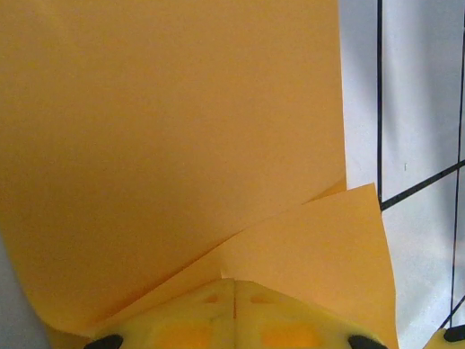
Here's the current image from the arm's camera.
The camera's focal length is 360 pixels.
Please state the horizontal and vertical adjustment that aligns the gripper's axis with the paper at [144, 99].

19 mm to the left; 52 mm up

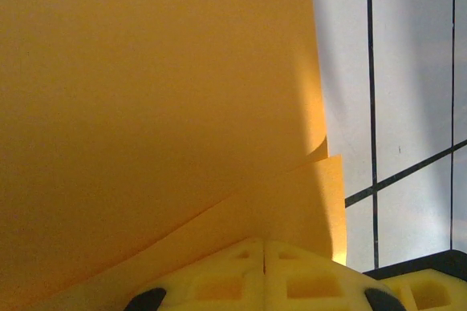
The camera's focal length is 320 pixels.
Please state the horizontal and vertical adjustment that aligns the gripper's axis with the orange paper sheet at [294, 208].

11 mm to the right; 8 mm up

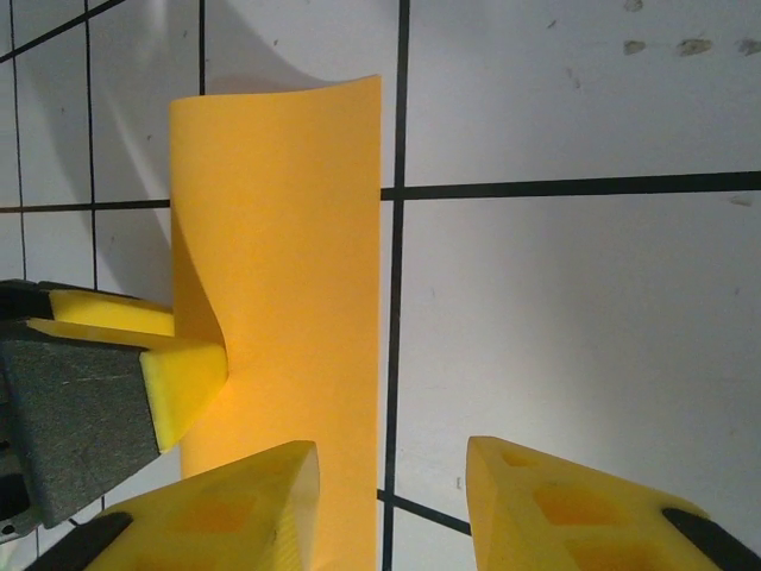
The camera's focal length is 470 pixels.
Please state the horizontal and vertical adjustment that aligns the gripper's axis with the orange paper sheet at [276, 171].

41 mm to the left; 34 mm up

